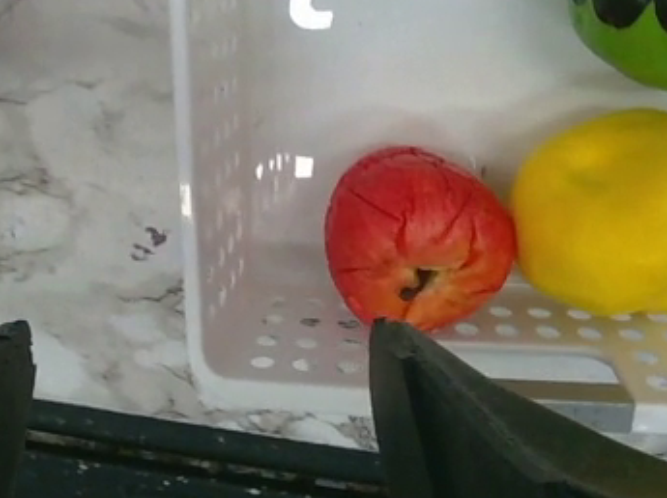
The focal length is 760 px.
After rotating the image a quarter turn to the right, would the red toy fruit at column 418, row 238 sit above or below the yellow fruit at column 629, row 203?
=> above
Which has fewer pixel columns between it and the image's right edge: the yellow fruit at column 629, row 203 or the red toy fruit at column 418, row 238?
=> the yellow fruit
